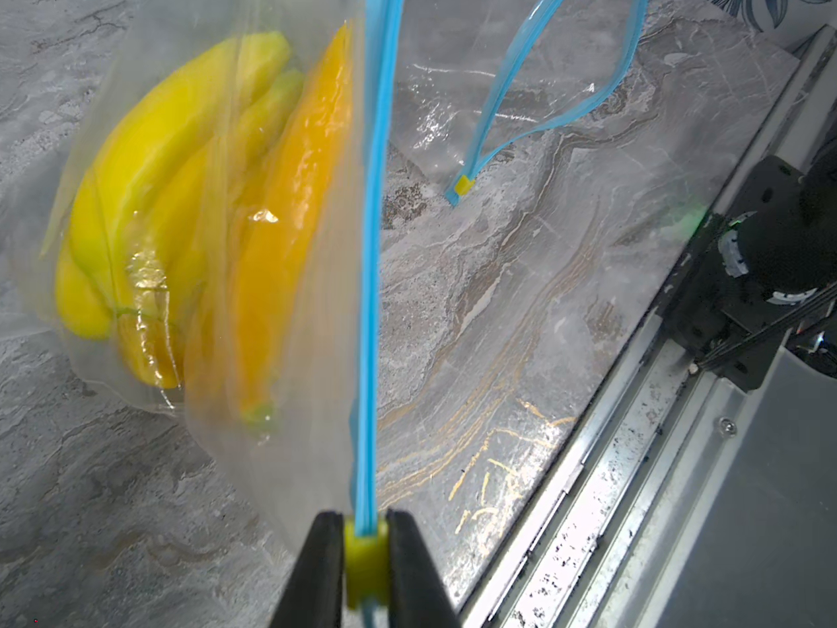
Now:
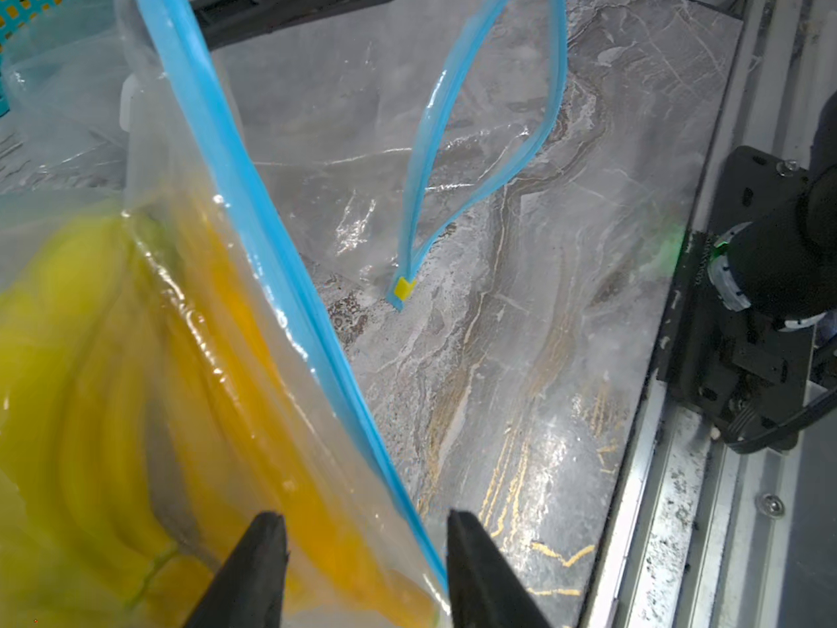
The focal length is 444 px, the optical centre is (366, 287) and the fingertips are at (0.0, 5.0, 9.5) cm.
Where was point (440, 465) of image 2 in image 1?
[463, 327]
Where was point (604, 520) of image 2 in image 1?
[586, 403]
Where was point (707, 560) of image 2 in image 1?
[663, 453]
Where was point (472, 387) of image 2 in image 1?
[501, 278]
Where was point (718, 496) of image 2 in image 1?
[684, 412]
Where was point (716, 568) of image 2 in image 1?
[670, 460]
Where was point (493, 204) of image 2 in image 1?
[548, 148]
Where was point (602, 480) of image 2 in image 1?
[592, 374]
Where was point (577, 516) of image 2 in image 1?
[565, 393]
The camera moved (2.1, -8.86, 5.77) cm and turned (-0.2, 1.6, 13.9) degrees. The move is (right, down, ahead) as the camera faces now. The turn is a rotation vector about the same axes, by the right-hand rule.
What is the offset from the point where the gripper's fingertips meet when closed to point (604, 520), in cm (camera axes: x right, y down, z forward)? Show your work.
Same point in image 1: (586, 403)
Lens distortion: small
Corrected for the turn = (586, 403) rotated by (0.2, -1.6, -13.9) degrees = (592, 346)
Parallax in y = 346 - 520 = -174 px
Pixels from centre = 346 - 287 = 59 px
Depth = (focal length * move down - pixels from centre * move ahead) / parallax = (444 * (-8.86) - 59 * 5.77) / (-174) = (-3933.84 - 340.43) / (-174) = -4274.27 / (-174) = 24.6 cm
Right of the camera ≈ 13.2 cm
Down from the camera ≈ 12.1 cm
From the fingertips = (right, down, depth) - fingertips = (13.2, 12.1, 24.6) - (0.0, 5.0, 9.5) = (13.2, 7.1, 15.1) cm
If I closed now, would that point be between the fingertips? no
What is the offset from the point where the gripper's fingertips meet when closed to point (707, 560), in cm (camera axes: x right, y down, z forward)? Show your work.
Same point in image 1: (663, 453)
Lens distortion: small
Corrected for the turn = (663, 453) rotated by (0.2, -1.6, -13.9) degrees = (675, 375)
Parallax in y = 375 - 560 = -185 px
Pixels from centre = 375 - 287 = 88 px
Depth = (focal length * move down - pixels from centre * move ahead) / parallax = (444 * (-8.86) - 88 * 5.77) / (-185) = (-3933.84 - 507.76) / (-185) = -4441.6 / (-185) = 24.0 cm
Right of the camera ≈ 18.5 cm
Down from the camera ≈ 13.9 cm
From the fingertips = (right, down, depth) - fingertips = (18.5, 13.9, 24.0) - (0.0, 5.0, 9.5) = (18.5, 8.9, 14.5) cm
If I closed now, would that point be between the fingertips? no
